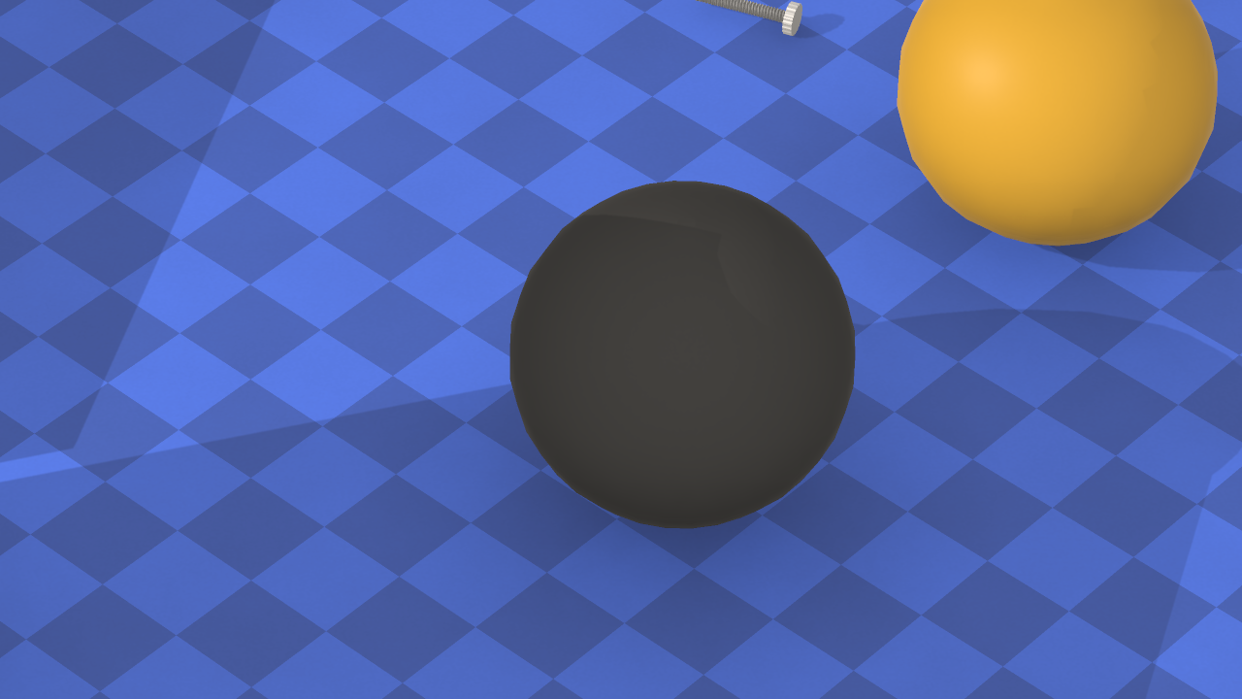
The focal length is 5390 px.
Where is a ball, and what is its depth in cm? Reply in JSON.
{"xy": [682, 354], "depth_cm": 100.4}
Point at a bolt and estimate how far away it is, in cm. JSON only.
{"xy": [767, 12], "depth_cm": 116.1}
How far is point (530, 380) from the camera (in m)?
1.021
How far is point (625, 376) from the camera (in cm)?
100.5
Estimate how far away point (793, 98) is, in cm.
114.6
